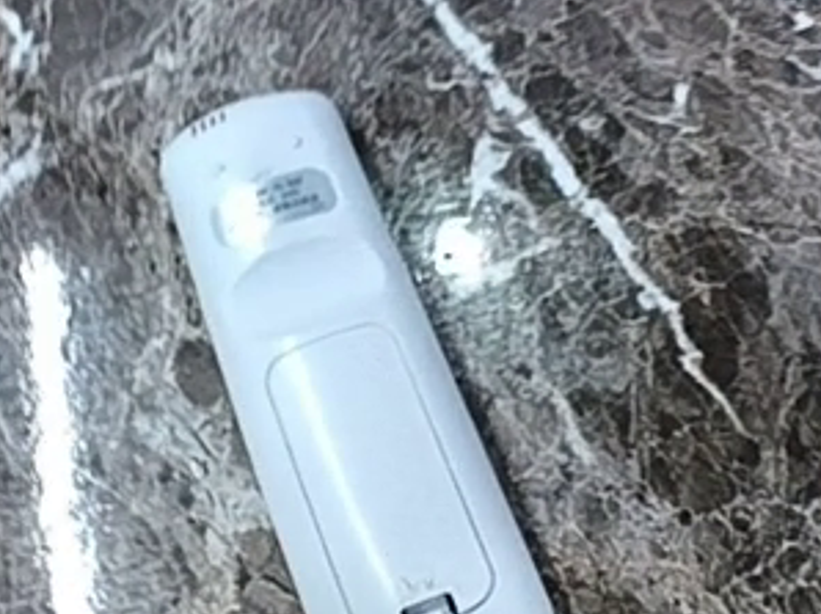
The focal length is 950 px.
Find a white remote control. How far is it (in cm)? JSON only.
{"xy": [425, 604], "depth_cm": 16.3}
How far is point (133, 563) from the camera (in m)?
0.192
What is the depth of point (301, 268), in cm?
19.6
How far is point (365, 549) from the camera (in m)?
0.170
